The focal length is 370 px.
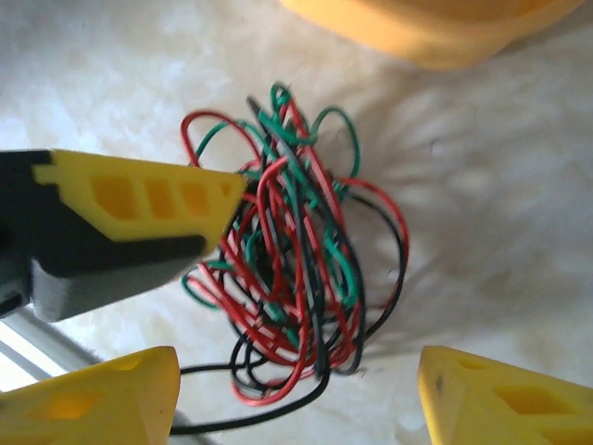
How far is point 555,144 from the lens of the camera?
188 millimetres

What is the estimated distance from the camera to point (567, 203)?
188 millimetres

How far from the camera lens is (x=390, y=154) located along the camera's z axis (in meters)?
0.200

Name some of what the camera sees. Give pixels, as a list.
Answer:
- cables (296, 260)

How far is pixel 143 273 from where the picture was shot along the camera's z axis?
85mm

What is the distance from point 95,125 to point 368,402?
23.3 cm

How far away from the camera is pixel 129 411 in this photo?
67 millimetres

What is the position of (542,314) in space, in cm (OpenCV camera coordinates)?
(13.0, 4.7, 19.1)

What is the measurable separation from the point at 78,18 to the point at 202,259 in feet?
0.717

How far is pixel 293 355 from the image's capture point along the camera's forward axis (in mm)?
205

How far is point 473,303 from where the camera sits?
0.645 ft

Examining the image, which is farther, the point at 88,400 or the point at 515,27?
the point at 515,27

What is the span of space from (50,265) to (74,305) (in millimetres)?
26

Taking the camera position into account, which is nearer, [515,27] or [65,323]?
[515,27]

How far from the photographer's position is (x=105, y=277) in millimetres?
76

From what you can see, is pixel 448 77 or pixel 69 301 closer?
pixel 69 301

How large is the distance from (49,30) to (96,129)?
70 mm

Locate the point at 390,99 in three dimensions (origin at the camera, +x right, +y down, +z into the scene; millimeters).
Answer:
(51, -69, 199)
